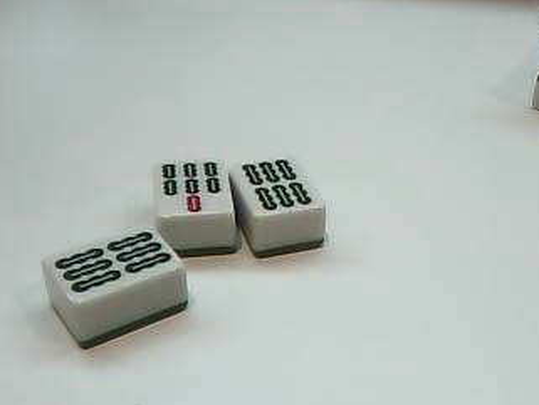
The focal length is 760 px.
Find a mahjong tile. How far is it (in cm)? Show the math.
Location: (113, 286)
Edges: (54, 307), (180, 259)
Size in pixels = √((180 - 54)² + (307 - 259)²) = 135 px
Actual size ≈ 4.7 cm
Distance from the camera = focal length · actual size / size in pixels = 760 · 4.7 / 135 = 26.5 cm
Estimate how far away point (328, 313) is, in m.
0.30
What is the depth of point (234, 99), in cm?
44.0
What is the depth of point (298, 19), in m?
0.55
